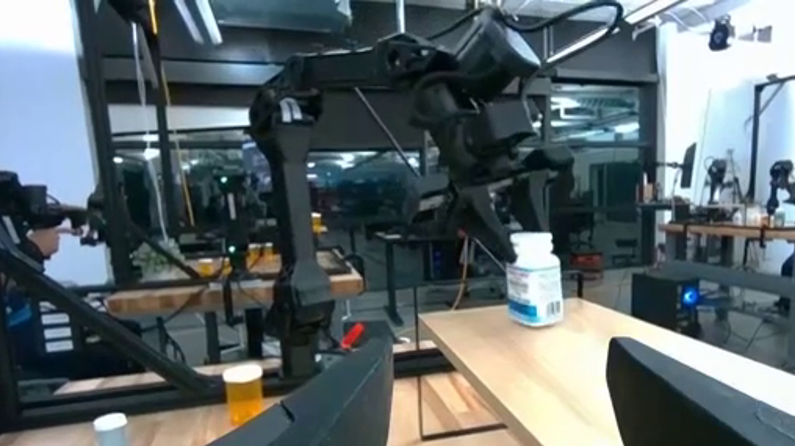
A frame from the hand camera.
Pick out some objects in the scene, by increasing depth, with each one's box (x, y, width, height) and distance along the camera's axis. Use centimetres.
wooden workbench: [105, 250, 260, 66]; 177.7 cm
black computer tower: [631, 271, 69, 67]; 334.9 cm
black computer monitor: [679, 142, 17, 47]; 442.0 cm

